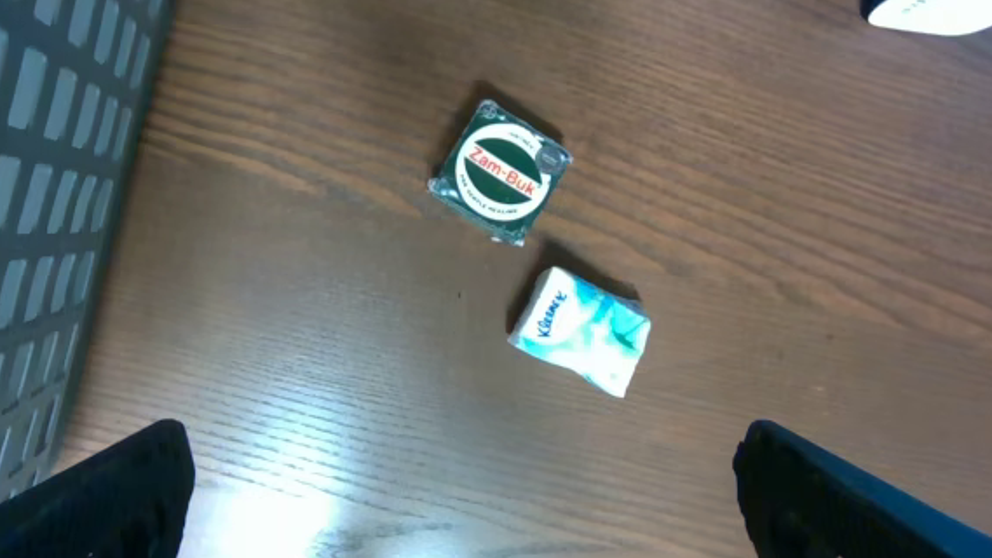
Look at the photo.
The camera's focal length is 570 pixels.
Q1. Suppose a robot drags the grey lattice basket seen at (33, 16) a little to the left. Relative to the image, is that toward the centre or away from the centre?
A1. away from the centre

Q2. Suppose the image is mirrored so that its top and bottom trade places. Is the grey lattice basket seen at (33, 16) then on the right or left side?
A2. left

